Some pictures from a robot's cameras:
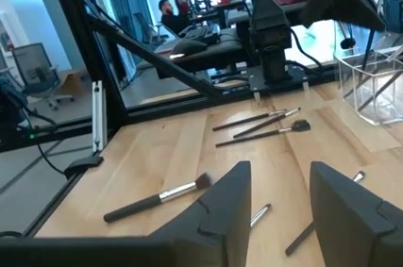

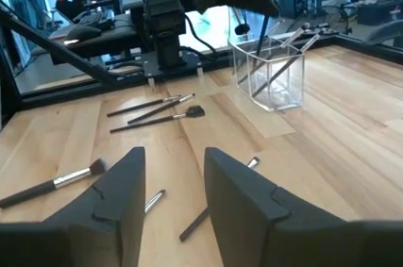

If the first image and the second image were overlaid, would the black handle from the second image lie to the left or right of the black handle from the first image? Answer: left
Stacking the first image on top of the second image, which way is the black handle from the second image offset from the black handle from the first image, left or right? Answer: left
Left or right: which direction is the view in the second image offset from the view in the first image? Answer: right
